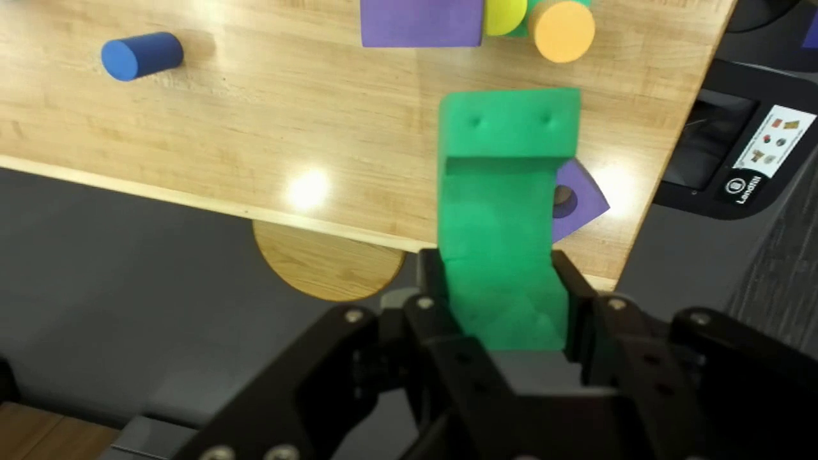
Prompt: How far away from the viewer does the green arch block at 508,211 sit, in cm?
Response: 15.3 centimetres.

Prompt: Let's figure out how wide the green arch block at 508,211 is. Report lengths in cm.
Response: 3.8 centimetres.

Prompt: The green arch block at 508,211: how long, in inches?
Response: 3.0 inches.

